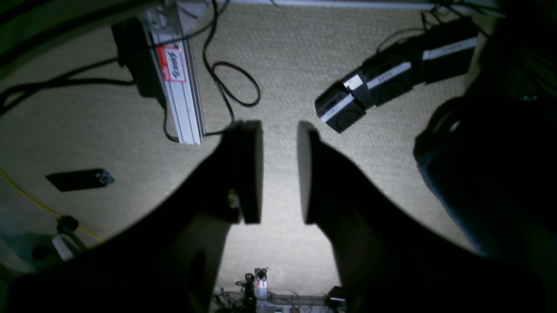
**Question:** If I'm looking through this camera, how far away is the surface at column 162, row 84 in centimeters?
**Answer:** 55.7 cm.

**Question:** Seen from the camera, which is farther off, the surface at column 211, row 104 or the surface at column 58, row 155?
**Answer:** The surface at column 58, row 155.

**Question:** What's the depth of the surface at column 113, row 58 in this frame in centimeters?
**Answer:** 61.1 cm.

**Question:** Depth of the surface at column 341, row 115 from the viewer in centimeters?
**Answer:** 63.4 cm.

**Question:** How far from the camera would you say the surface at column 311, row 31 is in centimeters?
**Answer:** 55.4 cm.

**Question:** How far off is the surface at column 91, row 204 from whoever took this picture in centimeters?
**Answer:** 92.3 cm.

